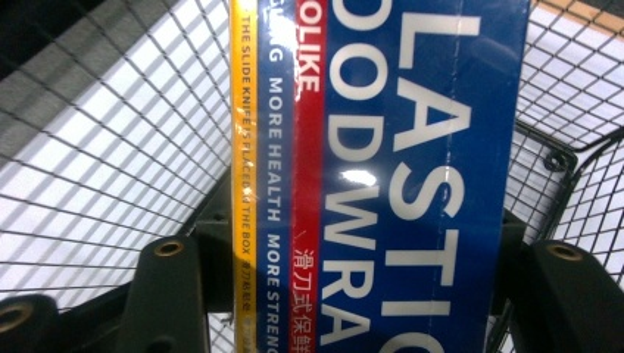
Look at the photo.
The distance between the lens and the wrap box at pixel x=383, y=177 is 5.2 cm.
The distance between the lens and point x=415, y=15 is 4.8 cm.
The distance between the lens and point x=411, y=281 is 5.6 cm.
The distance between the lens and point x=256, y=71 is 5.0 cm.
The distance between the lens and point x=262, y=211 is 5.4 cm.
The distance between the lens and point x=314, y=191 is 5.3 cm.
